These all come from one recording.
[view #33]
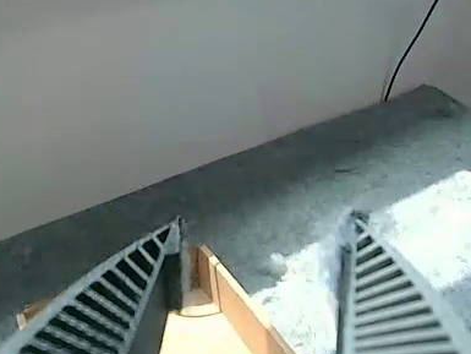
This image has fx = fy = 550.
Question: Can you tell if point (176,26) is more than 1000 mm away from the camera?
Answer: no

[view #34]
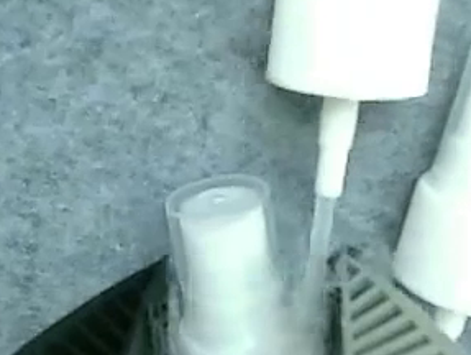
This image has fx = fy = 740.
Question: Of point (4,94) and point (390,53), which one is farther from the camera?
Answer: point (4,94)

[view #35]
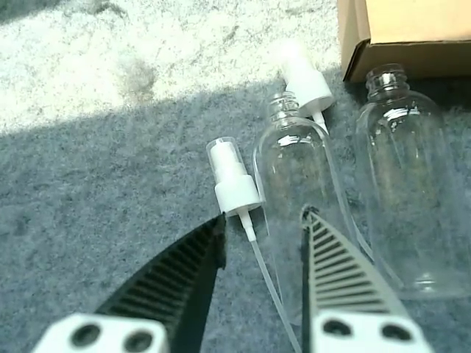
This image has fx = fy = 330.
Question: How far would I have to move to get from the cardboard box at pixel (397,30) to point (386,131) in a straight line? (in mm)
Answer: approx. 49 mm

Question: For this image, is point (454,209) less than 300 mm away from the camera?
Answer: yes

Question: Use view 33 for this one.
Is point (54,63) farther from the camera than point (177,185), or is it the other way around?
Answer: point (177,185)

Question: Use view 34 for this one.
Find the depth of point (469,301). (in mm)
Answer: approx. 115 mm

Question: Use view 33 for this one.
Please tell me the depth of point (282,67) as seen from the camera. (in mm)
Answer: approx. 645 mm

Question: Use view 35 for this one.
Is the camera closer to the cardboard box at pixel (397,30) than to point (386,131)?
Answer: yes

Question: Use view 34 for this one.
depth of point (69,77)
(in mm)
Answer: approx. 121 mm

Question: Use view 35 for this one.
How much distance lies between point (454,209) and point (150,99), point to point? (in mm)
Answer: approx. 184 mm

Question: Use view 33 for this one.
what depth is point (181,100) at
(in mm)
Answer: approx. 576 mm

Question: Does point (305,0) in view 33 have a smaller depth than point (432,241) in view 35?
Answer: no

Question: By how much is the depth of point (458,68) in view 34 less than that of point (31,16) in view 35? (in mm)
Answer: 111 mm

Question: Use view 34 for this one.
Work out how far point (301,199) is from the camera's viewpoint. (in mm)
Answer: approx. 130 mm

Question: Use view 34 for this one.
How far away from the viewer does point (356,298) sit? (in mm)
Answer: approx. 118 mm

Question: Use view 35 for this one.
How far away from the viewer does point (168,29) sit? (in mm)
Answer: approx. 216 mm

